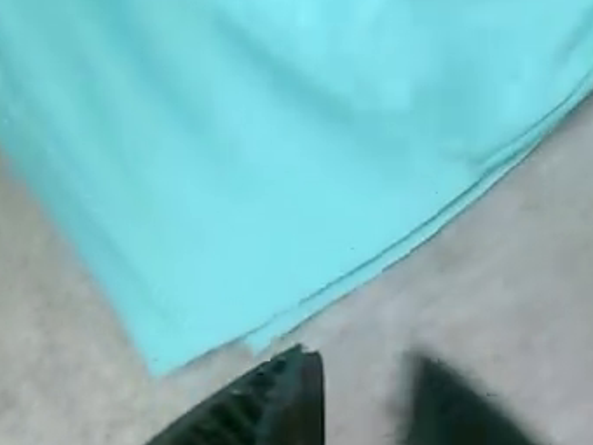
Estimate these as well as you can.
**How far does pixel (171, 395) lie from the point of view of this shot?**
23.2 centimeters

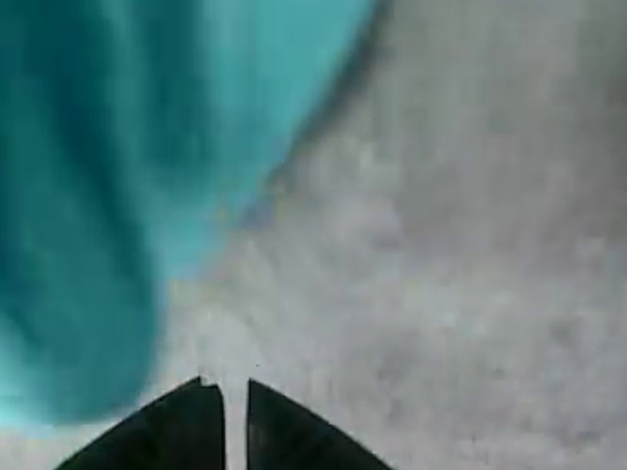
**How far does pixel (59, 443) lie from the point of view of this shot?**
19.0 centimeters

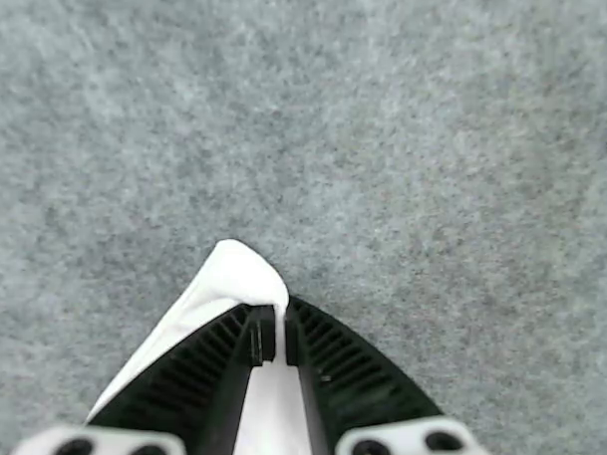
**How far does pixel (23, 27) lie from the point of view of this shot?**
9.1 centimeters

